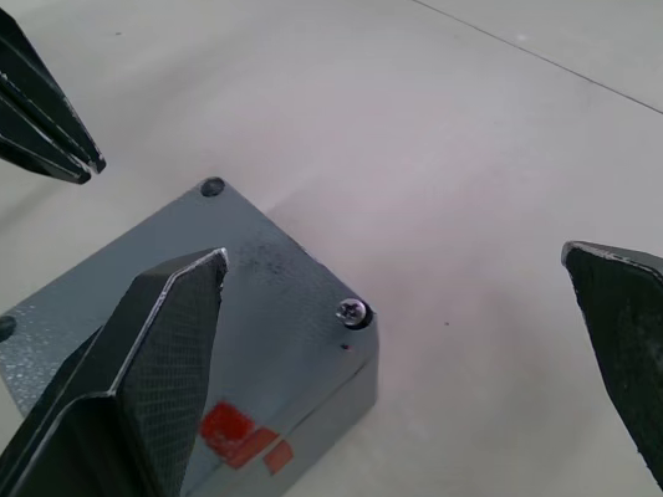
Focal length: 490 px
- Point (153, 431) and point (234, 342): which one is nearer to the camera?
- Point (153, 431) is the nearer one.
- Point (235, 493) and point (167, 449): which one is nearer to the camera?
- Point (167, 449) is the nearer one.
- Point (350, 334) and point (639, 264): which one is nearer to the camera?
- Point (639, 264) is the nearer one.
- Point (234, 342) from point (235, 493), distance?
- That's roughly 36 mm.
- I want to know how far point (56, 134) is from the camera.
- Roughly 126 mm from the viewpoint.
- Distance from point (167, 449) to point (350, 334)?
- 56 mm
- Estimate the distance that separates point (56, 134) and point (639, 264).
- Straight line: 135 mm.
